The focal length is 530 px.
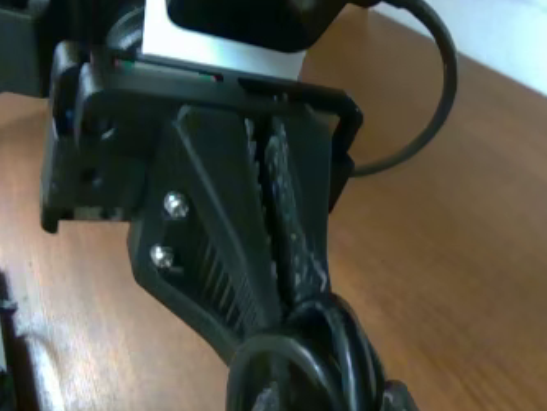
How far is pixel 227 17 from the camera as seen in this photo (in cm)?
15.2

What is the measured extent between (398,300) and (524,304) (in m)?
0.121

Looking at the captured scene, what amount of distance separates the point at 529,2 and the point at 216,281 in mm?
734

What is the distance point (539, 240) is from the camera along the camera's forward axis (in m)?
0.536

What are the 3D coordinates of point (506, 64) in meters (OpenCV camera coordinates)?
(0.365, -0.220, 0.794)

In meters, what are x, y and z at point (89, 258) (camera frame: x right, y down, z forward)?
(-0.204, 0.061, 0.637)

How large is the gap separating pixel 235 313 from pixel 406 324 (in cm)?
37.7

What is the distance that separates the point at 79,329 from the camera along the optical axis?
1.835 feet

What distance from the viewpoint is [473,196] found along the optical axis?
0.606 metres

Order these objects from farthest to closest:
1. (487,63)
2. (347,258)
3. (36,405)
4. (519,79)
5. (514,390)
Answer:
1. (487,63)
2. (519,79)
3. (347,258)
4. (36,405)
5. (514,390)

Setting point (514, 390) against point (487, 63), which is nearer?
point (514, 390)

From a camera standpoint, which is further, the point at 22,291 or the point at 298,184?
the point at 22,291

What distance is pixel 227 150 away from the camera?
0.151 m

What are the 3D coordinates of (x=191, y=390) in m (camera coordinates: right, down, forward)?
(-0.070, 0.163, 0.481)

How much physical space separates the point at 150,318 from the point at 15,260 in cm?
20.6

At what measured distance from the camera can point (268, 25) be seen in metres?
0.155

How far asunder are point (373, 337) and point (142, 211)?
0.359 metres

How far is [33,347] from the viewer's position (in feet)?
1.812

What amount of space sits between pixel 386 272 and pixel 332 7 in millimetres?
425

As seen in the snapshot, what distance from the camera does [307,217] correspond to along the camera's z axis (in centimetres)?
15.0

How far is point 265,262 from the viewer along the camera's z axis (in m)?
0.138

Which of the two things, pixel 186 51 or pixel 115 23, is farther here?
pixel 115 23

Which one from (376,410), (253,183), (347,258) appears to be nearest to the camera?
(376,410)
